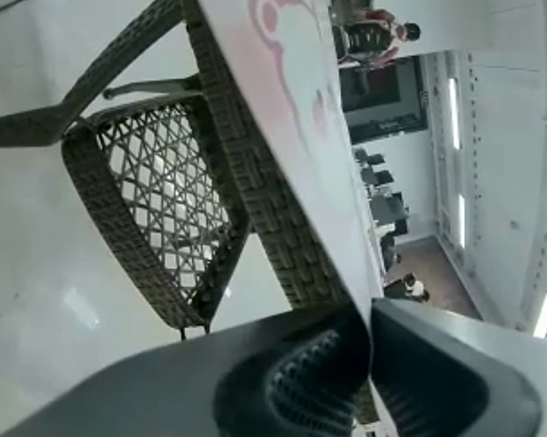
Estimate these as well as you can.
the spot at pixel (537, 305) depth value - 2.71 m
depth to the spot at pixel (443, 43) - 2.48 m
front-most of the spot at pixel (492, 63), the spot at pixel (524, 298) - The spot at pixel (492, 63)
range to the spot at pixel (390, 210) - 3.38 m
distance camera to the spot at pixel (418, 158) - 4.29 m
